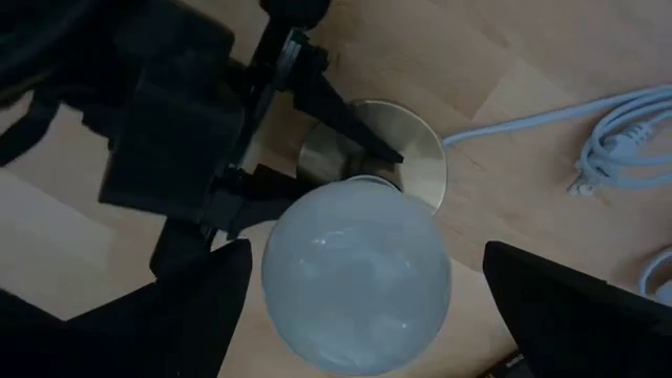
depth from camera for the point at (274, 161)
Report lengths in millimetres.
248 mm
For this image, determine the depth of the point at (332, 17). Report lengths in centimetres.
21.4 cm
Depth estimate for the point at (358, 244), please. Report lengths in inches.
3.5 in
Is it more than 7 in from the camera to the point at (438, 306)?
no
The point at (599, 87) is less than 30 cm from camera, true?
yes
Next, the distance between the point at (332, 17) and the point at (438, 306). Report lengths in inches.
7.4 in
